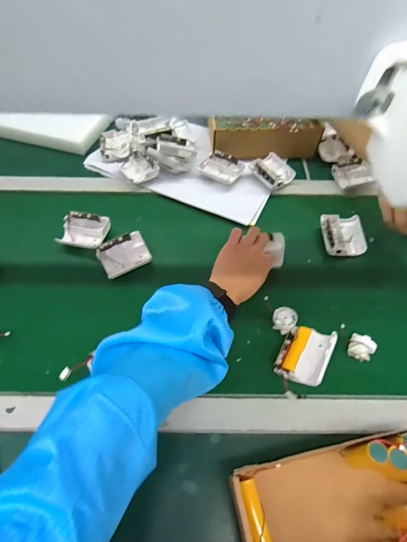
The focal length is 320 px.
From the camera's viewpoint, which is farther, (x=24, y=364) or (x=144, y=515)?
(x=24, y=364)

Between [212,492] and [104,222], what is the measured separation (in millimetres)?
461

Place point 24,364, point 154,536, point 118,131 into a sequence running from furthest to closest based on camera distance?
1. point 118,131
2. point 24,364
3. point 154,536

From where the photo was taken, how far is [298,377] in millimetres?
430

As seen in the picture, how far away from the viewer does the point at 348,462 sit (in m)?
0.39

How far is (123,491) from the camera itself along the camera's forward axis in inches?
10.32

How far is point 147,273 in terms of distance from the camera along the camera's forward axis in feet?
1.81

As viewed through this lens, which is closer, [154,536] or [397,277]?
[154,536]

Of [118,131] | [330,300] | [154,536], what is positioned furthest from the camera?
[118,131]

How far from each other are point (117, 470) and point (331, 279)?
1.495ft

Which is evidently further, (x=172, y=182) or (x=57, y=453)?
(x=172, y=182)

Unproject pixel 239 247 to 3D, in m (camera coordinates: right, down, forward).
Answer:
(0.054, -0.035, 0.467)

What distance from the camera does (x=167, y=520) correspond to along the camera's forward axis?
40.3 cm

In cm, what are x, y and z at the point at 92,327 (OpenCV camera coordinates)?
(-17.6, 9.0, 50.4)

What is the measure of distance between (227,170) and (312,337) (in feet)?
1.28

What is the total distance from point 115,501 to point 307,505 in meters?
0.26

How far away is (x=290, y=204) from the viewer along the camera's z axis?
65.8 cm

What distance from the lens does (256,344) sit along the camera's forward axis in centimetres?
49.1

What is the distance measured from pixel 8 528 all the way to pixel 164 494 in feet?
0.86

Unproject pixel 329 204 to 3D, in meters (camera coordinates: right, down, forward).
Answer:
(0.263, -0.139, 0.662)

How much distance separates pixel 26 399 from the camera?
0.44m

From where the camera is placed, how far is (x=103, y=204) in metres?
0.64

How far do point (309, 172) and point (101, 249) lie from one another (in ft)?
1.53
